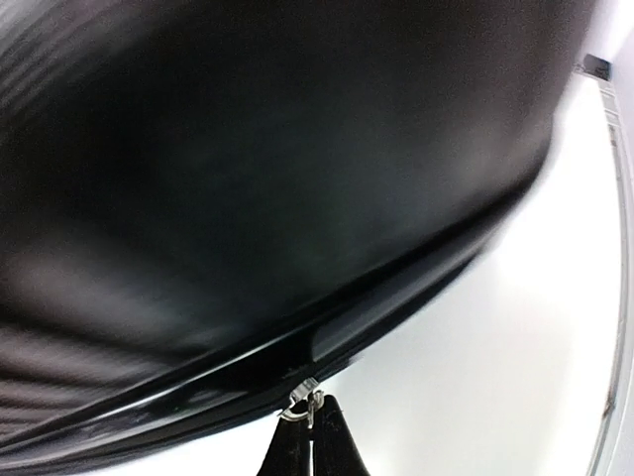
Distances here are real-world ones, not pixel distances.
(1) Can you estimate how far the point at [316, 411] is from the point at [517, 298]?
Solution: 15.5 centimeters.
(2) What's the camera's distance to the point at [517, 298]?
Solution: 17.9 centimeters.
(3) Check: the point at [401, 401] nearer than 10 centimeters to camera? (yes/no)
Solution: No.
